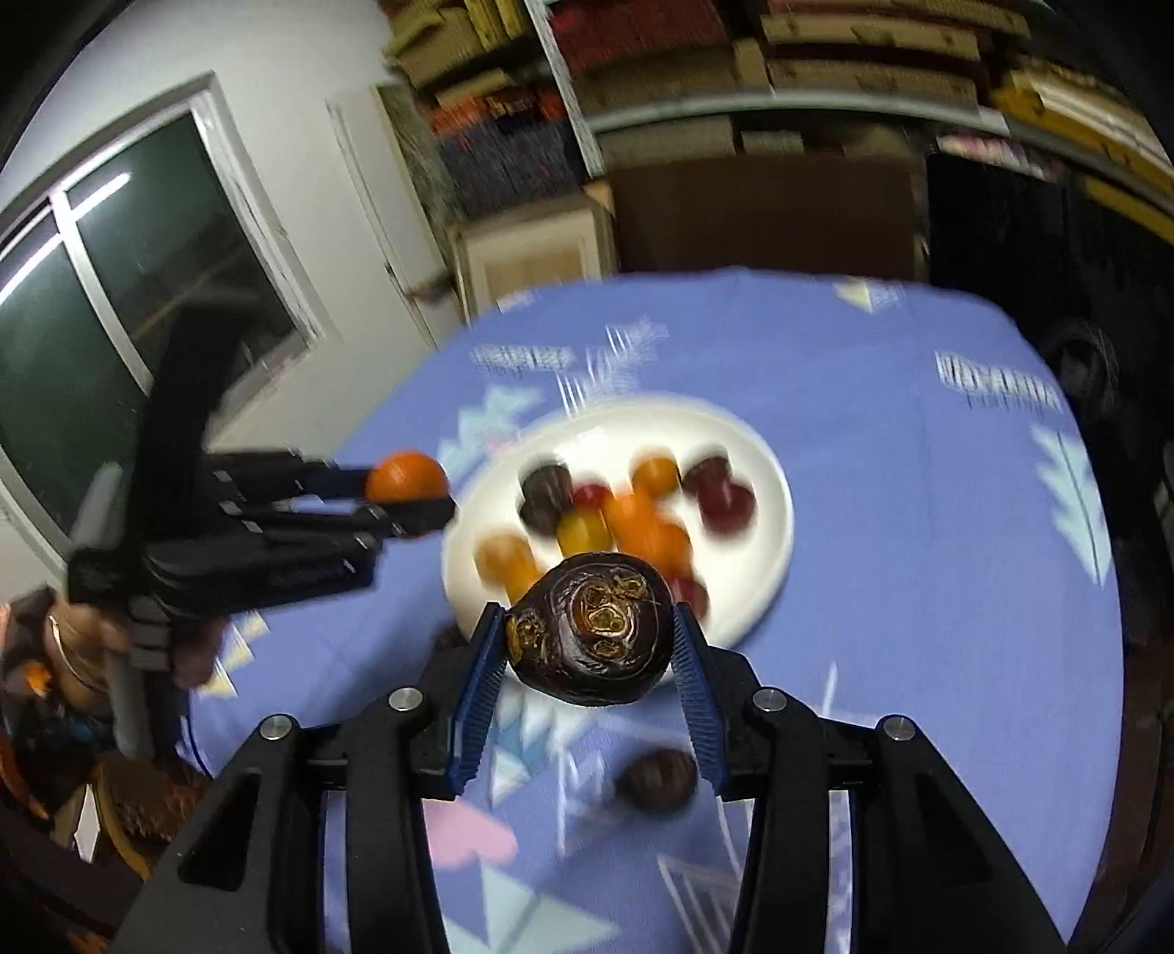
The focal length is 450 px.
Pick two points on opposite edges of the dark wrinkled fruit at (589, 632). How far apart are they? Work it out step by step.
Real span ≈ 4.0 cm
Opposite edges: (589, 553), (589, 705)
Apparent span = 705 - 553 = 152 px
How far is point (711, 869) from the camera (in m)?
0.171
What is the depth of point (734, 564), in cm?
28.9
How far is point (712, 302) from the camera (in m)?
0.564
